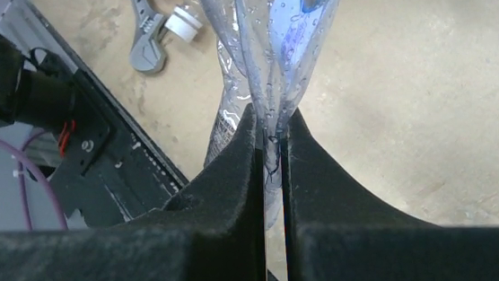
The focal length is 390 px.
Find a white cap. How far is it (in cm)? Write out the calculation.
Pixel: (183, 24)
Edges: (171, 15), (196, 33)
Size in the image = sqrt((196 - 171)^2 + (33 - 15)^2) = 31 px
Physical size ≈ 3.2 cm
Depth = focal length * physical size / size in the image = 390 * 3.2 / 31 = 40.3 cm
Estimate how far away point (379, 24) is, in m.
0.350
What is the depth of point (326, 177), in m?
0.077
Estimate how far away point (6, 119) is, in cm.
40.1
